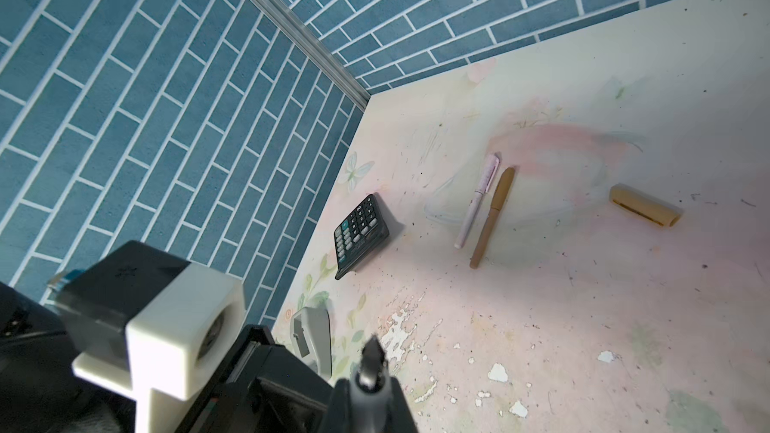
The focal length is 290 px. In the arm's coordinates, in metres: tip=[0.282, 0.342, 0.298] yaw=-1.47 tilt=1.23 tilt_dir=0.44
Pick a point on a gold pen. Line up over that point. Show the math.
Gold pen: pixel (507, 176)
Spot straight below the gripper: (576, 430)
Error right in the picture ≈ 0.025 m, ignoring height (the point only appears left of the landing spot because of the viewpoint)
Error up in the picture ≈ 0.270 m
Picture right, in the arm's axes = (cos(yaw), sin(yaw)) = (cos(-1.47), sin(-1.47)) = (0.101, -0.995)
Picture up, in the arm's axes = (-sin(yaw), cos(yaw)) = (0.995, 0.101)
Move = error right × picture right + error up × picture up = 0.025 × (0.101, -0.995) + 0.270 × (0.995, 0.101) = (0.271, 0.002) m
Target = tip + move = (0.282, 0.342) + (0.271, 0.002) = (0.553, 0.344) m
Distance to move = √(0.271² + 0.002²) = 0.271 m
Lined up before moving (within 0.02 m)? 0.271 ≥ 0.02, so no
